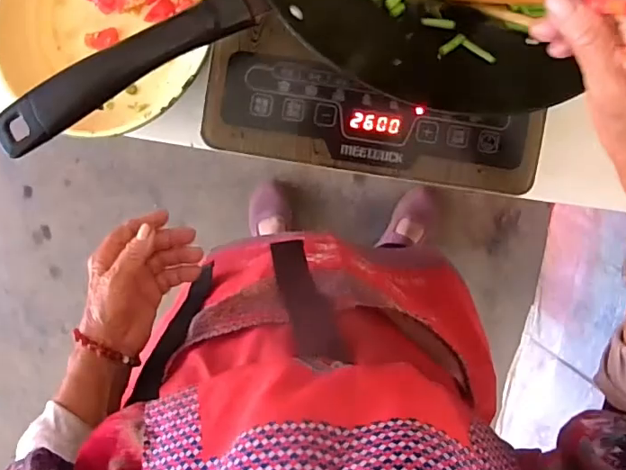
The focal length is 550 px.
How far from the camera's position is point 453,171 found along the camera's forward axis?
437 millimetres

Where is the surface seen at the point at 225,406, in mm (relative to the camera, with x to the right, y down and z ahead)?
(-47, 93, 285)

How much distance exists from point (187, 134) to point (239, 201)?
26.37 inches

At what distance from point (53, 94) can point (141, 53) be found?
0.192 ft

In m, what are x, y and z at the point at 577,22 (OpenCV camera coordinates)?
(0.122, -0.094, 0.218)

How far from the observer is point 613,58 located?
0.212 metres

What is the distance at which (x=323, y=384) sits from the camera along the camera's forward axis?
0.268 meters

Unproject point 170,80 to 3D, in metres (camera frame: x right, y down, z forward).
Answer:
(-0.130, -0.135, 0.471)

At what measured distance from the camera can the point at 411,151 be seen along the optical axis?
433 millimetres

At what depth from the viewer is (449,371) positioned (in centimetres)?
42.0

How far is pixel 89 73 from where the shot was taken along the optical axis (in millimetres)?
295

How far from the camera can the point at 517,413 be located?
1137mm

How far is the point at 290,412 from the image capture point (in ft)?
0.817

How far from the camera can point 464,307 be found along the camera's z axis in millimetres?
614

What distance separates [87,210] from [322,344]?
98.6 cm
